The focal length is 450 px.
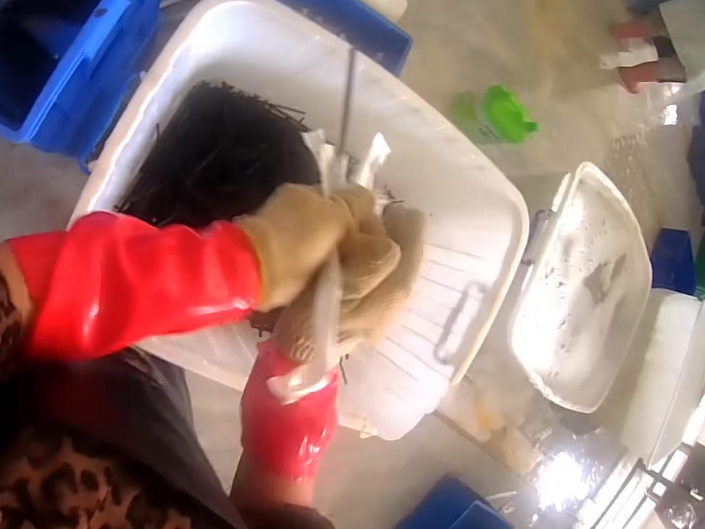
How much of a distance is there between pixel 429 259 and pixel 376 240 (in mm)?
645

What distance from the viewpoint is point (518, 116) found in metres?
1.270

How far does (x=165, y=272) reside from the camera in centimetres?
27.1

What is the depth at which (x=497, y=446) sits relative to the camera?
5.893 ft

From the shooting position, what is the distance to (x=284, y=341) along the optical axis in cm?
37.1

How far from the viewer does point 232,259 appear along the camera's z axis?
300 millimetres

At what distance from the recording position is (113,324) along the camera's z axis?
25.4cm

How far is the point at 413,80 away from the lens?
1438 millimetres

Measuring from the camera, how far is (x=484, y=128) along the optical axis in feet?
4.651

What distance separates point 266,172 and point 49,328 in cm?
72.0

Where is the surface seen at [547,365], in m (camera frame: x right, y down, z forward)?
(0.641, 0.305, 1.302)

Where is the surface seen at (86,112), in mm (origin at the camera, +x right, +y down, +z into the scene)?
(-456, -280, 655)

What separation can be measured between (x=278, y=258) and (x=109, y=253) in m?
0.117

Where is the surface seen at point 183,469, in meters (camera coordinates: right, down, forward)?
(-0.107, 0.142, 0.265)

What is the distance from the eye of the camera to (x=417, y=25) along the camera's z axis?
140.1 centimetres
